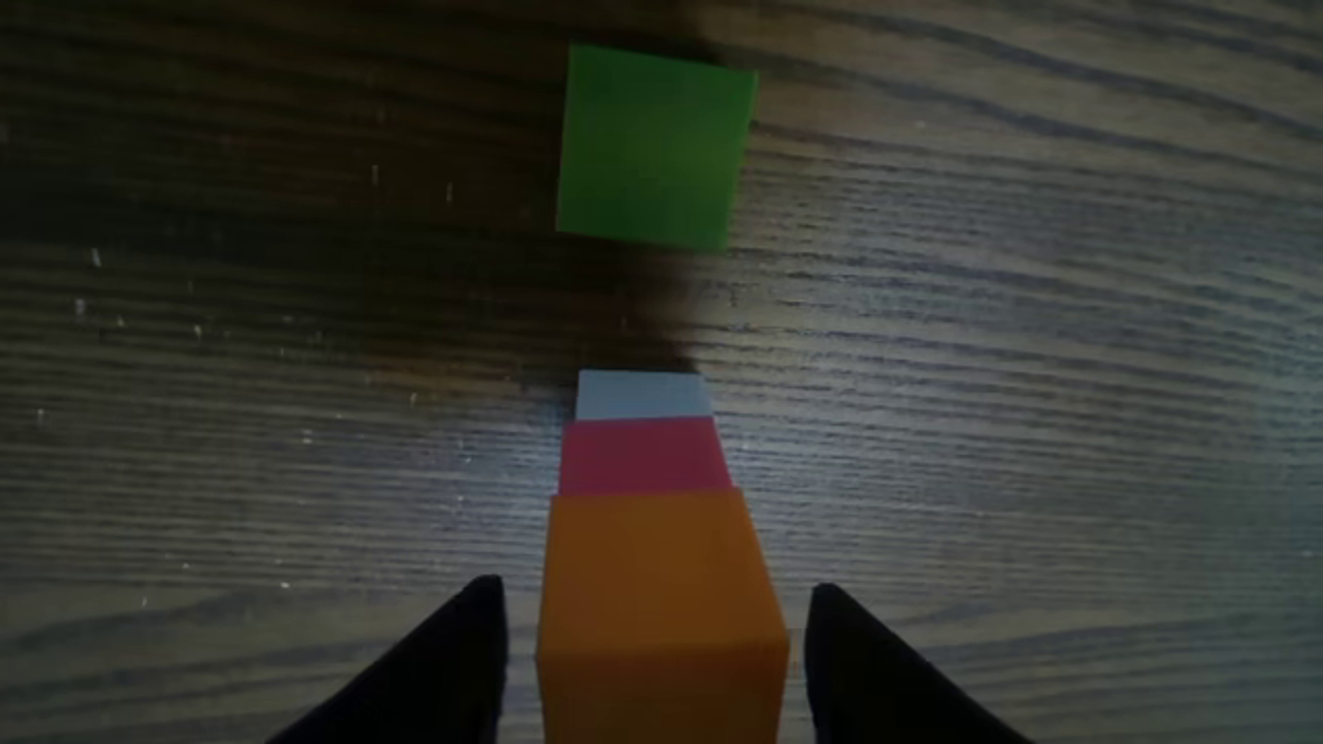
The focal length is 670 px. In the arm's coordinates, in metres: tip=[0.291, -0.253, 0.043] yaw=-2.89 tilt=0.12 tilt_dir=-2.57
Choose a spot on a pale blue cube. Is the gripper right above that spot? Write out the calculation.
Pale blue cube: at (643, 397)
Going straight down, the gripper lands at: (627, 435)
Gap right in the picture ≈ 0.003 m
Gap up in the picture ≈ 0.015 m
Picture right, in the arm's axes = (cos(yaw), sin(yaw)) = (cos(-2.89), sin(-2.89)) = (-0.969, -0.249)
Picture up, in the arm's axes = (-sin(yaw), cos(yaw)) = (0.249, -0.969)
Move = gap right * picture right + gap up * picture up = 0.003 * (-0.969, -0.249) + 0.015 * (0.249, -0.969) = (0.001, -0.015) m
Target = tip + move = (0.291, -0.253) + (0.001, -0.015) = (0.292, -0.268) m
Length of the move = sqrt(0.001^2 + (-0.015)^2) = 0.015 m
Lined up (within 0.02 m)? 0.015 < 0.02, so yes
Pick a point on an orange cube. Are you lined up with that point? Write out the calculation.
Orange cube: at (662, 618)
Going straight down, the gripper lands at: (627, 435)
Gap right in the picture ≈ 0.000 m
Gap up in the picture ≈ 0.019 m, after correcting for the viewing angle (in raw pixels, the point is below the landing spot)
Picture right, in the arm's axes = (cos(yaw), sin(yaw)) = (cos(-2.89), sin(-2.89)) = (-0.969, -0.249)
Picture up, in the arm's axes = (-sin(yaw), cos(yaw)) = (0.249, -0.969)
Move = gap right * picture right + gap up * picture up = 0.000 * (-0.969, -0.249) + 0.019 * (0.249, -0.969) = (0.005, -0.018) m
Target = tip + move = (0.291, -0.253) + (0.005, -0.018) = (0.296, -0.271) m
Length of the move = sqrt(0.005^2 + (-0.018)^2) = 0.019 m
Lined up (within 0.02 m)? 0.019 < 0.02, so yes
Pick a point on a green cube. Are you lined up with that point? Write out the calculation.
Green cube: at (656, 147)
Going straight down, the gripper lands at: (627, 435)
Gap right in the picture ≈ 0.002 m
Gap up in the picture ≈ 0.063 m
Picture right, in the arm's axes = (cos(yaw), sin(yaw)) = (cos(-2.89), sin(-2.89)) = (-0.969, -0.249)
Picture up, in the arm's axes = (-sin(yaw), cos(yaw)) = (0.249, -0.969)
Move = gap right * picture right + gap up * picture up = 0.002 * (-0.969, -0.249) + 0.063 * (0.249, -0.969) = (0.014, -0.062) m
Target = tip + move = (0.291, -0.253) + (0.014, -0.062) = (0.305, -0.315) m
Length of the move = sqrt(0.014^2 + (-0.062)^2) = 0.064 m
Lined up (within 0.02 m)? 0.064 >= 0.02, so no
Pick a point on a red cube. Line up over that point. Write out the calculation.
Red cube: at (643, 455)
Going straight down, the gripper lands at: (627, 435)
Gap right in the picture ≈ 0.001 m
Gap up in the picture ≈ 0.018 m, after correcting for the viewing angle (in raw pixels, the point is below the landing spot)
Picture right, in the arm's axes = (cos(yaw), sin(yaw)) = (cos(-2.89), sin(-2.89)) = (-0.969, -0.249)
Picture up, in the arm's axes = (-sin(yaw), cos(yaw)) = (0.249, -0.969)
Move = gap right * picture right + gap up * picture up = 0.001 * (-0.969, -0.249) + 0.018 * (0.249, -0.969) = (0.004, -0.018) m
Target = tip + move = (0.291, -0.253) + (0.004, -0.018) = (0.295, -0.271) m
Length of the move = sqrt(0.004^2 + (-0.018)^2) = 0.018 m
Lined up before moving (within 0.02 m)? 0.018 < 0.02, so yes
